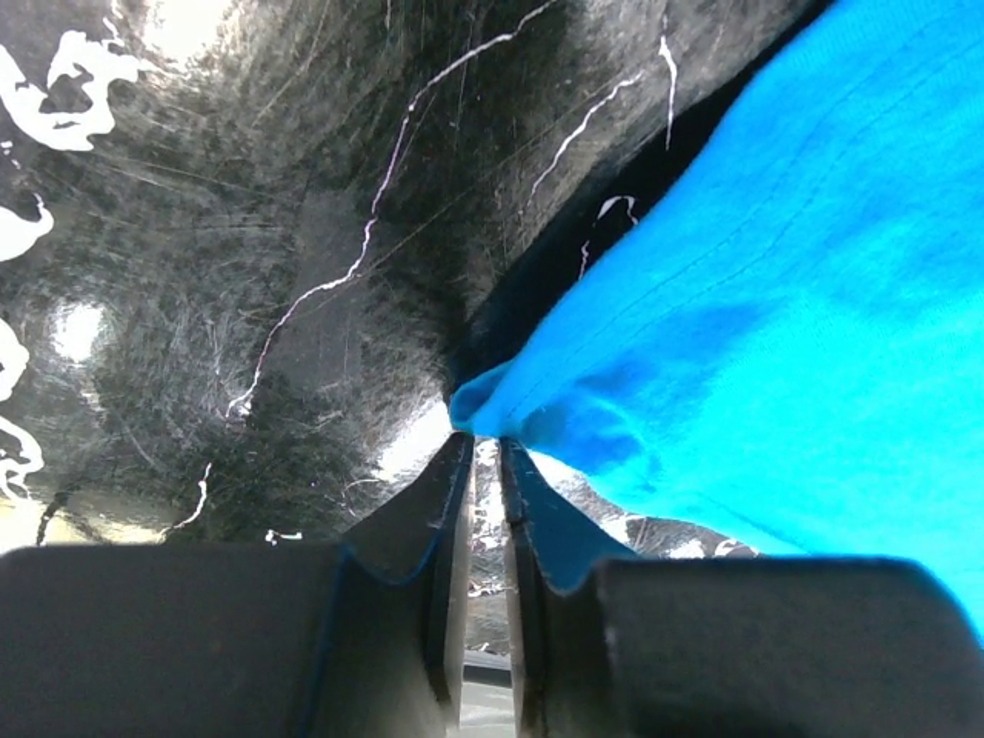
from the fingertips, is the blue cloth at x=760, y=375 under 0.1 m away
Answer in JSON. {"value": true}
